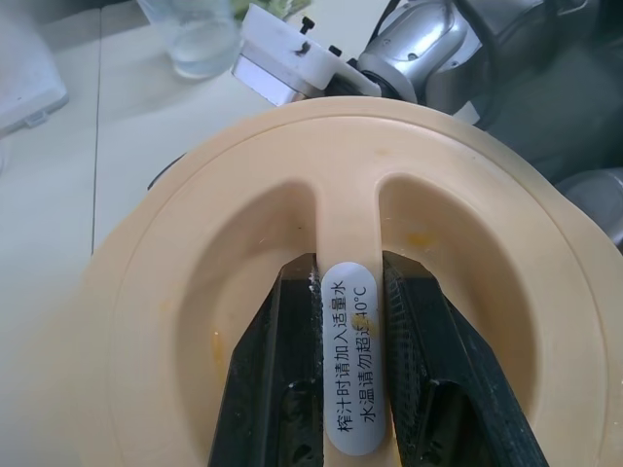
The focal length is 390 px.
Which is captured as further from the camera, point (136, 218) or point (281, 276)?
point (136, 218)

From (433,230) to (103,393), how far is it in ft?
0.314

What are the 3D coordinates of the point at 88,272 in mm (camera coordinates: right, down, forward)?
(-58, 10, 100)

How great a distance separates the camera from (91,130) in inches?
16.88

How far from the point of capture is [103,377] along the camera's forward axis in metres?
0.091

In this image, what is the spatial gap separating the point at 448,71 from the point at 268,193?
15.5 cm

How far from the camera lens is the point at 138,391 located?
0.290 feet

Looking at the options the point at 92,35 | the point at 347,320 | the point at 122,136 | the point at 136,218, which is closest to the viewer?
the point at 347,320

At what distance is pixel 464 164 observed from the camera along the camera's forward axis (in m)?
0.109

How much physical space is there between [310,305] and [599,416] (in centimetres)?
6.8

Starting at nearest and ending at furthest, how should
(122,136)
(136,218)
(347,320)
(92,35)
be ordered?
(347,320) < (136,218) < (122,136) < (92,35)

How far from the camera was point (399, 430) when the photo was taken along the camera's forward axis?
0.070 meters

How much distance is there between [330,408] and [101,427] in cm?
5.3

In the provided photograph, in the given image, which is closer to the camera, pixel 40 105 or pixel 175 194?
pixel 175 194

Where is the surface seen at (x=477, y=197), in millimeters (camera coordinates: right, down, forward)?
(46, -10, 104)

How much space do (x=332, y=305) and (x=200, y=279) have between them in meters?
0.039

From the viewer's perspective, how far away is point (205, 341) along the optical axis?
105mm

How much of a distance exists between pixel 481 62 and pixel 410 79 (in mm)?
54

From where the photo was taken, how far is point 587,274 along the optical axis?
0.094 m

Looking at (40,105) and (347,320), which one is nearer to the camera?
(347,320)

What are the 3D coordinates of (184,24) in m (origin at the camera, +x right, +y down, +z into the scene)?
(-0.146, -0.244, 0.443)

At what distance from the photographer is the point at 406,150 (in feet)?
0.362

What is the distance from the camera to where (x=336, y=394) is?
76 mm
